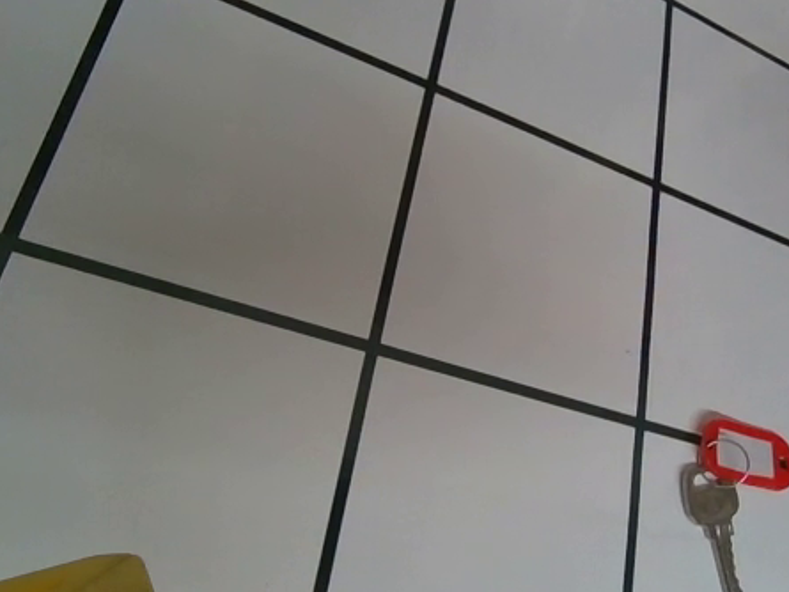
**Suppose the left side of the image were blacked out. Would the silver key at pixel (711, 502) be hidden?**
no

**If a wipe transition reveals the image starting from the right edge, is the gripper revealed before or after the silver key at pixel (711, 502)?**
after

